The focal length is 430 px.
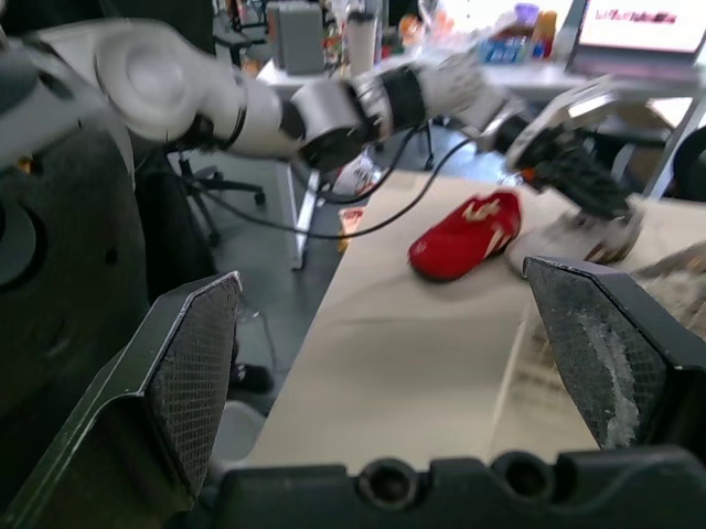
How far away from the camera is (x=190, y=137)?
0.325 m

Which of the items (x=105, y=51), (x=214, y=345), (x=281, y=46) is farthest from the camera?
(x=281, y=46)

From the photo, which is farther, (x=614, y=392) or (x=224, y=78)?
(x=224, y=78)

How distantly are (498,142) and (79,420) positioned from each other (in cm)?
45.8

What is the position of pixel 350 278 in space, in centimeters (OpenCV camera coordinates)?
(-0.5, 1.5, 51.6)

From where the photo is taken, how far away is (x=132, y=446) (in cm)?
6.2

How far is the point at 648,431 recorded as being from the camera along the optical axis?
0.064 metres

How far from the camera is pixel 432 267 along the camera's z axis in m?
0.484

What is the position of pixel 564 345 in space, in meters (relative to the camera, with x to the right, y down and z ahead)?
(0.043, 0.016, 0.087)

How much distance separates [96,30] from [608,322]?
30.5cm

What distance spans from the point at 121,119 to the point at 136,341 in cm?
24.5

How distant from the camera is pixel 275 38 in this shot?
1097 millimetres

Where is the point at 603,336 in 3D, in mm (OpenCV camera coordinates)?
(43, 12, 74)

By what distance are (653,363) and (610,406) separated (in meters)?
0.013

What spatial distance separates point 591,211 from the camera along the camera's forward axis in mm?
422

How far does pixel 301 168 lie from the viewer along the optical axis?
0.443 meters

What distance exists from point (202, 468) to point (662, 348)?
3.02 inches

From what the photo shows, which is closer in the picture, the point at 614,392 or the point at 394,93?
the point at 614,392

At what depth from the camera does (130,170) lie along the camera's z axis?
0.255 metres

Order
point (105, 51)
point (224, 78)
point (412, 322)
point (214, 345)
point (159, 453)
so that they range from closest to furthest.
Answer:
point (159, 453) < point (214, 345) < point (105, 51) < point (224, 78) < point (412, 322)

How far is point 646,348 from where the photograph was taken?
64 millimetres

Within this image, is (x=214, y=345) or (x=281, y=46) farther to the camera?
(x=281, y=46)

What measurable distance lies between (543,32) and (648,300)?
160.2cm
